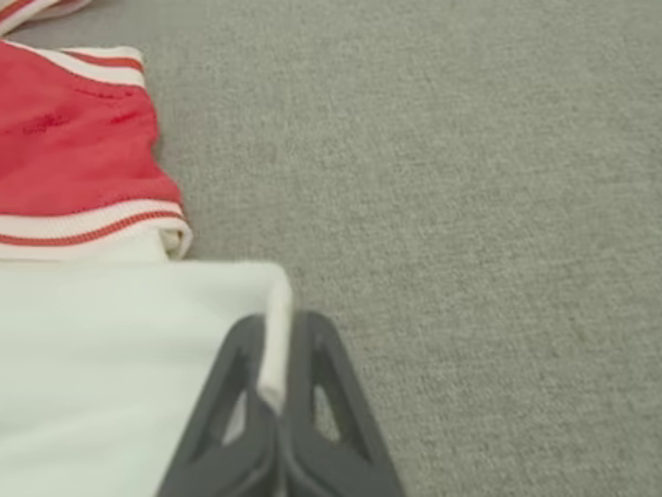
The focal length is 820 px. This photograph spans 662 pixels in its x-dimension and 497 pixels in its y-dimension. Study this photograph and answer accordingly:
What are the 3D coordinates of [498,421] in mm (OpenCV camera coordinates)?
(33, 34, 158)

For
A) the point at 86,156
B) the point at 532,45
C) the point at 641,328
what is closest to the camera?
the point at 641,328

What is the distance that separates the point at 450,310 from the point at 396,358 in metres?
0.019

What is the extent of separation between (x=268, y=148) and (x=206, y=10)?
0.114m

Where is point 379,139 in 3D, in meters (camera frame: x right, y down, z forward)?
(0.014, -0.031, 0.234)

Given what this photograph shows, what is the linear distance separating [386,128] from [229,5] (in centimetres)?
11.8

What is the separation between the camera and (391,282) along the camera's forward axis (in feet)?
0.615

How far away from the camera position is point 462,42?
0.284 meters

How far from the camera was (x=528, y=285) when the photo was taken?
0.186 meters

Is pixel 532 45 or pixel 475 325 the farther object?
pixel 532 45

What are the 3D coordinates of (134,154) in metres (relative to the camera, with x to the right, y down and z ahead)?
(-0.054, -0.026, 0.228)

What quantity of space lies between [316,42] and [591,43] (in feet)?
0.303

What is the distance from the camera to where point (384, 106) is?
0.248m

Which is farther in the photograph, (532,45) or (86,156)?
(532,45)

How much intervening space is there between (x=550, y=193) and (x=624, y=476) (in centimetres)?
8.5

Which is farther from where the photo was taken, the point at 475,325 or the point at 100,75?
the point at 100,75

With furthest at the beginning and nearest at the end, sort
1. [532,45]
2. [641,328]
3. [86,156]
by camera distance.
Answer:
1. [532,45]
2. [86,156]
3. [641,328]

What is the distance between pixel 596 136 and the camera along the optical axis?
0.765 feet

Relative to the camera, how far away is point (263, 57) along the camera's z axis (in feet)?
0.925

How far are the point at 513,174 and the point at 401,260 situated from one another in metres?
0.047

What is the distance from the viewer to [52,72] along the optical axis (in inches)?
10.45

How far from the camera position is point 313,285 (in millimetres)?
188

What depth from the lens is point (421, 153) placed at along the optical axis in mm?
228
